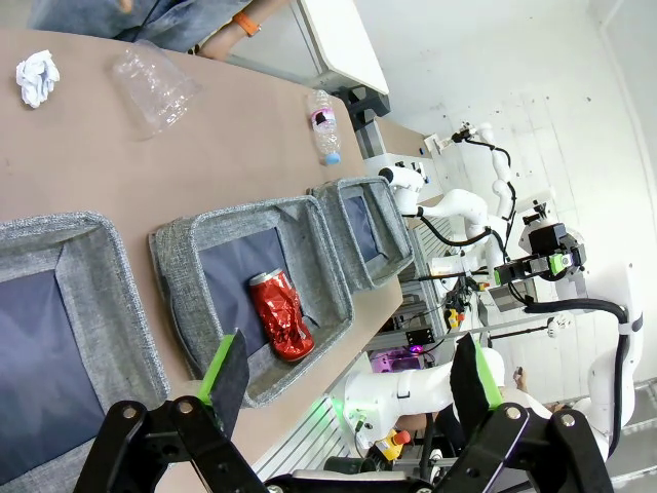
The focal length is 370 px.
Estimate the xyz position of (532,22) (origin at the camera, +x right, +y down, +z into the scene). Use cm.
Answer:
(185.8, -215.3, 267.2)

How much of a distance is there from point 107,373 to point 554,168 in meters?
3.640

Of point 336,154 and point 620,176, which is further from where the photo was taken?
point 620,176

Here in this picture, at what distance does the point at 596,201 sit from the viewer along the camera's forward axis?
288.3 centimetres

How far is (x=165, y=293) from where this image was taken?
384 mm

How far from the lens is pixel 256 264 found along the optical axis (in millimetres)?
541

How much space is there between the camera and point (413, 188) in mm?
1467

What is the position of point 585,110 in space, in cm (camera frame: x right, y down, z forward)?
(233.1, -130.9, 272.6)

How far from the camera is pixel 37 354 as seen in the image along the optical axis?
0.245 m

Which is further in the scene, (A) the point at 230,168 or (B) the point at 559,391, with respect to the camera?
(B) the point at 559,391

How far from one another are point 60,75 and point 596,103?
379.7cm

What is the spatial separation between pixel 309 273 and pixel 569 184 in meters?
3.318

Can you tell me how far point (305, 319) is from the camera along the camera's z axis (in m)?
0.600

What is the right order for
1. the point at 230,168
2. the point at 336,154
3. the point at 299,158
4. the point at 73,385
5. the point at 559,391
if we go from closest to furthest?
1. the point at 73,385
2. the point at 230,168
3. the point at 299,158
4. the point at 336,154
5. the point at 559,391

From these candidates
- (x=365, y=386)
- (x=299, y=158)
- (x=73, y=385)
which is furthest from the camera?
(x=365, y=386)

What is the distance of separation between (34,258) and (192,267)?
160 mm

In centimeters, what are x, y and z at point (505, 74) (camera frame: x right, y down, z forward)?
(159.9, -165.3, 295.5)

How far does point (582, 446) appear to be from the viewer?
0.073 m

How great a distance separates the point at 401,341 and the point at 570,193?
2.298m

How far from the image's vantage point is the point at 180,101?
46.9 cm

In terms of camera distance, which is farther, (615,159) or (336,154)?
(615,159)

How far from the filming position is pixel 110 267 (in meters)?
0.281

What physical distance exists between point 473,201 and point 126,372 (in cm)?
151.4
